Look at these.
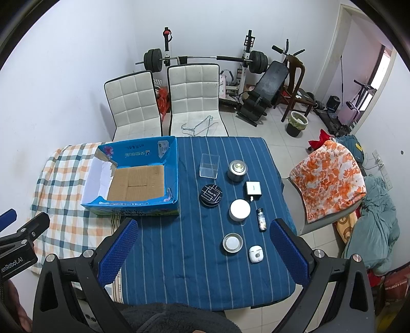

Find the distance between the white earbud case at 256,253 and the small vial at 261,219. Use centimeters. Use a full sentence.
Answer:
The distance separating the white earbud case at 256,253 and the small vial at 261,219 is roughly 12.2 centimeters.
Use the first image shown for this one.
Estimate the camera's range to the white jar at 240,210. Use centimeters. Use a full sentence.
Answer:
The camera is separated from the white jar at 240,210 by 49.2 centimeters.
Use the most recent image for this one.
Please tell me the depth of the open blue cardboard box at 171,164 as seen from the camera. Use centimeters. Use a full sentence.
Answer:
From where the picture was taken, the open blue cardboard box at 171,164 is about 53.4 centimeters away.
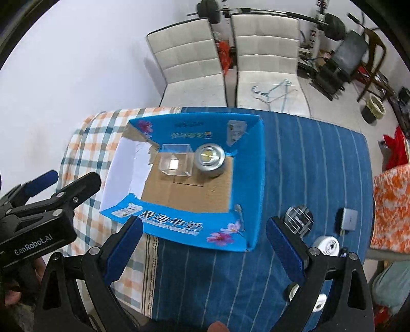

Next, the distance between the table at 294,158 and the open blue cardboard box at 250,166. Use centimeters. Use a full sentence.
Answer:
The distance of the table at 294,158 from the open blue cardboard box at 250,166 is about 14.9 centimeters.
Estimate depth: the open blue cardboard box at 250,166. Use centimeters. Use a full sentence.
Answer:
Seen from the camera, the open blue cardboard box at 250,166 lies at a depth of 29.2 centimeters.
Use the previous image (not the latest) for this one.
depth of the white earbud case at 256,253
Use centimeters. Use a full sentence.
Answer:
Measured from the camera, the white earbud case at 256,253 is 43.2 centimeters away.
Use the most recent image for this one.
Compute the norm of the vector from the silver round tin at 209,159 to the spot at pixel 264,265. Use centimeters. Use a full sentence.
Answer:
A straight line from the silver round tin at 209,159 to the spot at pixel 264,265 would be 27.3 centimeters long.
